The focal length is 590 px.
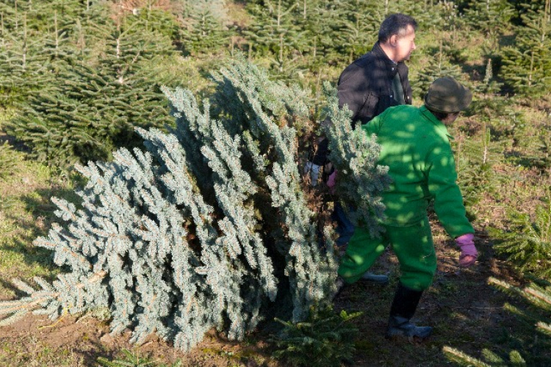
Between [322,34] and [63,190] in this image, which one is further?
[322,34]

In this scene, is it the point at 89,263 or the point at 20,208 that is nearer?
the point at 89,263

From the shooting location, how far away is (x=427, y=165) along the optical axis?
367cm

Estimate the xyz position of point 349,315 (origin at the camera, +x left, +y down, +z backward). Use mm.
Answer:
(-447, 803, -3570)

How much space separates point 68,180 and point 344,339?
4286 mm

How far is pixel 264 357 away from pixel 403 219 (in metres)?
1.28

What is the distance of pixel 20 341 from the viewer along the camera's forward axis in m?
4.02

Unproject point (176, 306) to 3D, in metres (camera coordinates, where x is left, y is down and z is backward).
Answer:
(0.68, 0.85, -4.09)

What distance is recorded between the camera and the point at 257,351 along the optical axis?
3934mm

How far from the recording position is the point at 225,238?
3.65 meters

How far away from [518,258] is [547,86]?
508 cm

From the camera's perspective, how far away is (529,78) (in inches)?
354

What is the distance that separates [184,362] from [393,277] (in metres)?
2.03

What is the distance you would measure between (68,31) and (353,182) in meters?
8.76

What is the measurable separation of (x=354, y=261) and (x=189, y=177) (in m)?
1.26

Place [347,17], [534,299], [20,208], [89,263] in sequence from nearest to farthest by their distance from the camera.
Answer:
1. [534,299]
2. [89,263]
3. [20,208]
4. [347,17]

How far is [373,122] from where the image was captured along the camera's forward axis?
12.9 ft

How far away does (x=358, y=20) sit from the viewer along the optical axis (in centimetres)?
1031

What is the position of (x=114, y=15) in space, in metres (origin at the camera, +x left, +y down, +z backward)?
(3.33, -3.49, -12.22)

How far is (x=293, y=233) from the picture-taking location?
359 cm

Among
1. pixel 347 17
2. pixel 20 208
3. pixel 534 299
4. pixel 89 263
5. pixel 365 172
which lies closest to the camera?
pixel 534 299

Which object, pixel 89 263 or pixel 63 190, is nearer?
pixel 89 263

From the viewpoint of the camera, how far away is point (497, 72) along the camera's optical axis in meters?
10.2
